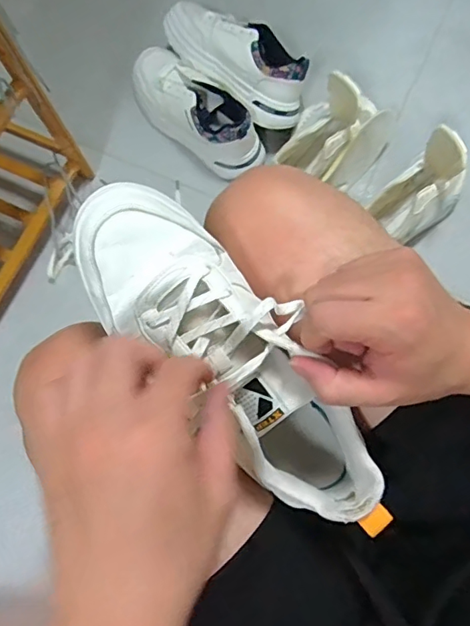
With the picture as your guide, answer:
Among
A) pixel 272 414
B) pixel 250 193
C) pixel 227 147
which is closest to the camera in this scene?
pixel 272 414

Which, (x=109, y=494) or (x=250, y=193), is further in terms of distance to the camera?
(x=250, y=193)

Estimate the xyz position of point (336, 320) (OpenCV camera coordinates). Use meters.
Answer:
(0.059, 0.004, 0.302)

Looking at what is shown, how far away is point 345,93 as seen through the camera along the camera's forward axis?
777mm

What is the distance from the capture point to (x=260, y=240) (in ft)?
1.293

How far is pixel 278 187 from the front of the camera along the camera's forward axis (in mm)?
400

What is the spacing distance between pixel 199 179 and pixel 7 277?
358 mm

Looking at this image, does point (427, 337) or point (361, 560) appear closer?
point (427, 337)

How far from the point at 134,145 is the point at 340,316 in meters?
0.755

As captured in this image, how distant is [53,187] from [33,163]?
0.071m

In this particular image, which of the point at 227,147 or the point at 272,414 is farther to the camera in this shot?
the point at 227,147

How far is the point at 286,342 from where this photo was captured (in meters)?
0.335

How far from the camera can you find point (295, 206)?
15.45 inches

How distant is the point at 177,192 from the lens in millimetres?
898

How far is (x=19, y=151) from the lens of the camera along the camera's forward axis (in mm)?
879

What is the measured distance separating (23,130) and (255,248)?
0.655 metres

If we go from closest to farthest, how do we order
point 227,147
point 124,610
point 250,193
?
point 124,610 < point 250,193 < point 227,147

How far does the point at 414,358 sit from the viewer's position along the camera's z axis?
0.986ft

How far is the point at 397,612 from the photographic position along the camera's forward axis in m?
0.344

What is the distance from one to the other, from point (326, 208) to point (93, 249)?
0.179 meters

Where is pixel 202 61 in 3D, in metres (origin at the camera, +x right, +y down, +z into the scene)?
(-0.055, -0.430, 0.887)

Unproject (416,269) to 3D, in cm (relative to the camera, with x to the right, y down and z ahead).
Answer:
(11.1, -2.6, 31.5)

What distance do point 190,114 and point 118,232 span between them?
0.569 meters
